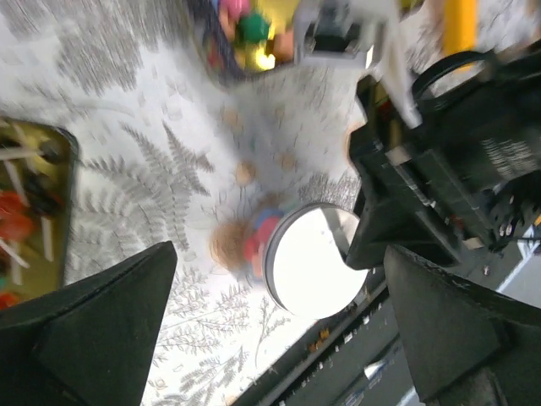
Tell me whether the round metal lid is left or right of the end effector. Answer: For the round metal lid, it's right.
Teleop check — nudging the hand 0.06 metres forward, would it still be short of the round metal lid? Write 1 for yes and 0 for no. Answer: 0
